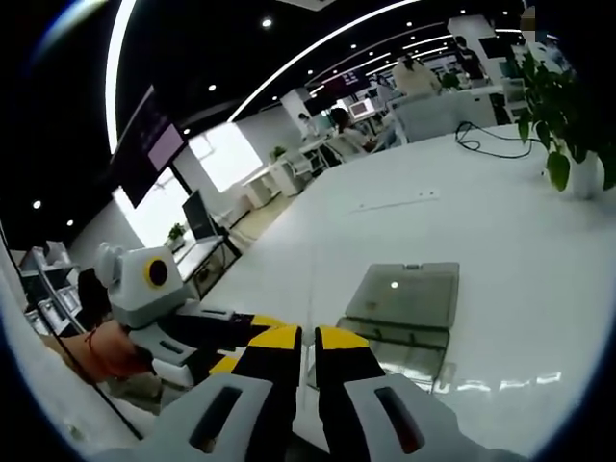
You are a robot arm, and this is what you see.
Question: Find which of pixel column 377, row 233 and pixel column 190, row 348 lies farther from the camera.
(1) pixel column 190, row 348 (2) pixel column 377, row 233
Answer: 2

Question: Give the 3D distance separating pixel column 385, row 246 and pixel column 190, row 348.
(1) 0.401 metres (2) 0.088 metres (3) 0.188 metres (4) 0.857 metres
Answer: 1

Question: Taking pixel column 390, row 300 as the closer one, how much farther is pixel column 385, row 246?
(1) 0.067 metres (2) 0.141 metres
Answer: 2

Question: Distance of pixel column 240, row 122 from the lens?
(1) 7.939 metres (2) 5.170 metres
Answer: 2

